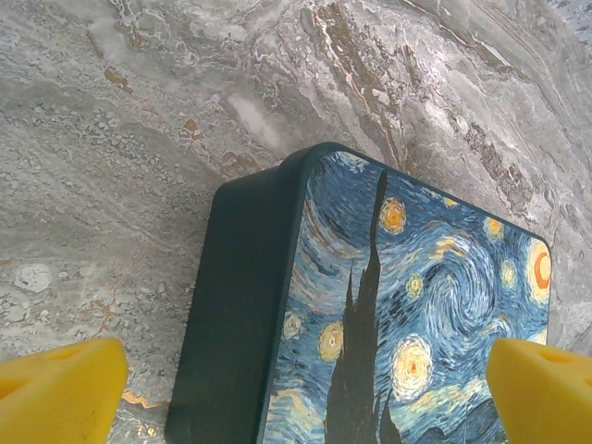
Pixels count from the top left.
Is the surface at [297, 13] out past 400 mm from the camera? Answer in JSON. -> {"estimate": false}
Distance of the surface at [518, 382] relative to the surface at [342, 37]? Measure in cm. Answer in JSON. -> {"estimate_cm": 20.4}
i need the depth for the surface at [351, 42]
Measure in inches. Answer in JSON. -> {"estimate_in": 8.7}
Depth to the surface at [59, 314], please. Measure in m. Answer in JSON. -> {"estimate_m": 0.133}
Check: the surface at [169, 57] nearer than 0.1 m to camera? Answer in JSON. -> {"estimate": false}
